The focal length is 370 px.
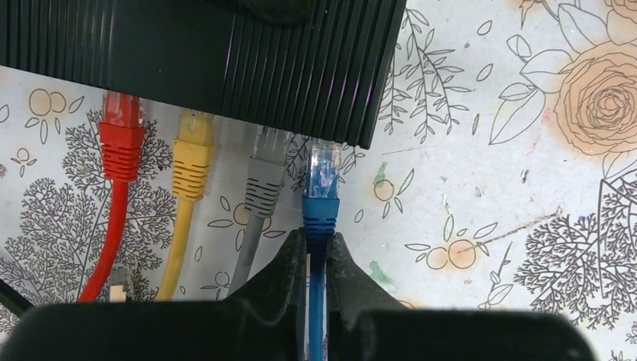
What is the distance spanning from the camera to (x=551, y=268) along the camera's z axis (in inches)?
5.81

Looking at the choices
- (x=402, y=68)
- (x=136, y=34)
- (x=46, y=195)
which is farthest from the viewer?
(x=46, y=195)

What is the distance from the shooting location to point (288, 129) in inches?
4.69

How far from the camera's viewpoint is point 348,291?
0.085 metres

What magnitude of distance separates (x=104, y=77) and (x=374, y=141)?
0.097 metres

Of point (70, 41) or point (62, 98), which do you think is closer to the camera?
point (70, 41)

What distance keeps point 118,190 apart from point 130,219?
0.019m

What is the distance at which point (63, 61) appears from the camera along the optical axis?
121 mm

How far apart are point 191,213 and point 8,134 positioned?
8.9cm

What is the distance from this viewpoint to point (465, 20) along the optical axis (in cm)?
13.5

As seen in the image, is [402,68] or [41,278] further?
[41,278]

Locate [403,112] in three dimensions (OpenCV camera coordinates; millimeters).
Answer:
(33, -26, 142)

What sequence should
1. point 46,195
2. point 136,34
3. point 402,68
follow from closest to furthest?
point 136,34 < point 402,68 < point 46,195

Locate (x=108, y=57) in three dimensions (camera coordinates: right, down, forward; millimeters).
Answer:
(-68, -40, 121)

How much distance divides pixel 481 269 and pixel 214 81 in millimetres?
126

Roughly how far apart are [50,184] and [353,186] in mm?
131

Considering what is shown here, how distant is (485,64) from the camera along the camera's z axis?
13.7 cm

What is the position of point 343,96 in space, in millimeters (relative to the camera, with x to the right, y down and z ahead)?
(8, -26, 117)

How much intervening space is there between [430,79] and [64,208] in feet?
0.535

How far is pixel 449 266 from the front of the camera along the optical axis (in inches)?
5.94

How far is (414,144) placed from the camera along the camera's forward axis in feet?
0.471

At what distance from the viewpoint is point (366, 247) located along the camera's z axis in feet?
0.500
